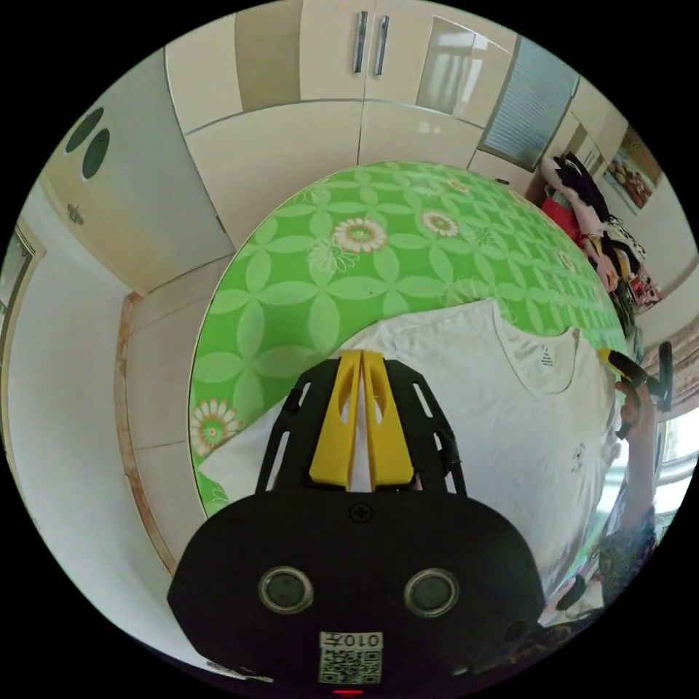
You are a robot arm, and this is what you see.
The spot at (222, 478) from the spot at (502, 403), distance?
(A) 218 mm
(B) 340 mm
(B) 340 mm
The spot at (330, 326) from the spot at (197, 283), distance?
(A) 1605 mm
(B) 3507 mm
(A) 1605 mm
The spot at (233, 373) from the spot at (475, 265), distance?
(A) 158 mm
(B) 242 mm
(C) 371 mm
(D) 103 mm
(C) 371 mm
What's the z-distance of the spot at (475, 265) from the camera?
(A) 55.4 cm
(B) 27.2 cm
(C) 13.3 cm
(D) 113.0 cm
(B) 27.2 cm
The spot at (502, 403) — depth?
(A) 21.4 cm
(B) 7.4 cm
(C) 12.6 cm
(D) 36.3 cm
(A) 21.4 cm
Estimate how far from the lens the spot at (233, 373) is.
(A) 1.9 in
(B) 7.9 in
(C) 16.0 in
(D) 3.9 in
(B) 7.9 in
